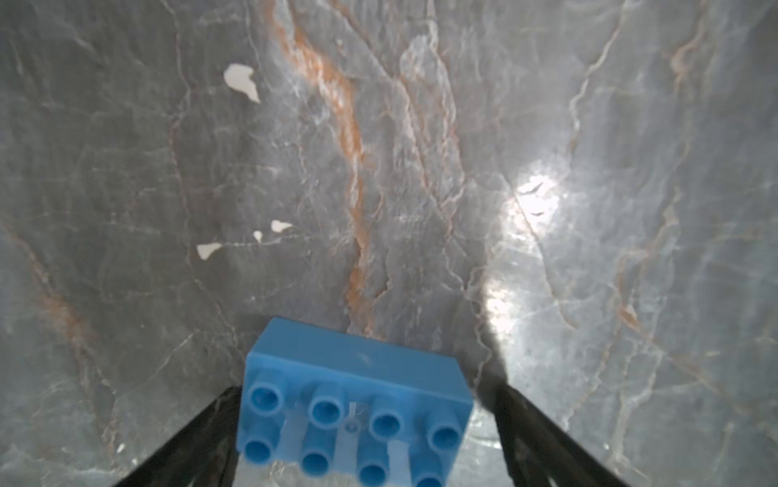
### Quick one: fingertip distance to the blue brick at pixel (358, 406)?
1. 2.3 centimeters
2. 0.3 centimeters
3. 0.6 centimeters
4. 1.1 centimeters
1.

